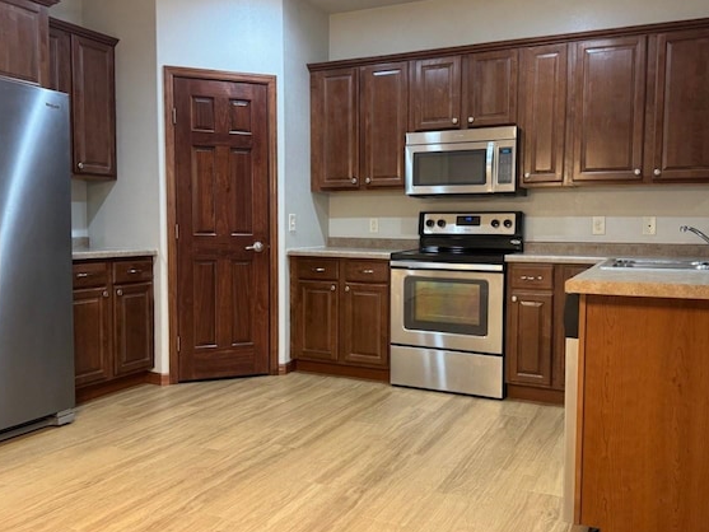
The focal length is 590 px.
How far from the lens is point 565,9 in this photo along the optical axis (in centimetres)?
389

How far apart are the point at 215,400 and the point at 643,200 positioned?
2.97m

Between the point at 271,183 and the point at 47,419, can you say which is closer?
the point at 47,419

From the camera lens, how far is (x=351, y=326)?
413cm

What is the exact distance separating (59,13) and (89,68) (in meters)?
0.51

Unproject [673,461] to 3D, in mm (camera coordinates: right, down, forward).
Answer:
(966, 591, 1751)

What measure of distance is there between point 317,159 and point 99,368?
82.1 inches

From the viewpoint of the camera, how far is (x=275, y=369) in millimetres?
4231

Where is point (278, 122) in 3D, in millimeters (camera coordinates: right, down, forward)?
(-534, -1004, 4136)

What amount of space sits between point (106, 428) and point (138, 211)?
150 centimetres

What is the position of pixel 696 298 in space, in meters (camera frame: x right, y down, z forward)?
(0.99, 0.09, 1.68)

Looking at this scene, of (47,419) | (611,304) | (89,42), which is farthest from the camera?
(89,42)

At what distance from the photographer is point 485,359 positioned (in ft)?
12.0

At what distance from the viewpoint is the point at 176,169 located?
392 cm

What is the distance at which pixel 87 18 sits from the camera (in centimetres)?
413

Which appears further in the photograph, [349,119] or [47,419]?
[349,119]

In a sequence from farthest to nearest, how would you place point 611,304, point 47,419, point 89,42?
1. point 89,42
2. point 47,419
3. point 611,304

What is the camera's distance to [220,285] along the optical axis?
13.3 feet

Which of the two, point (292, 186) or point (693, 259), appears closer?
point (693, 259)

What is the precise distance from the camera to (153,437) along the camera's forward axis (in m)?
3.01

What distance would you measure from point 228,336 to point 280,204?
992 mm

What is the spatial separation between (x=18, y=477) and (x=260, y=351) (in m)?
1.84

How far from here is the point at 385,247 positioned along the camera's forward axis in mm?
4573
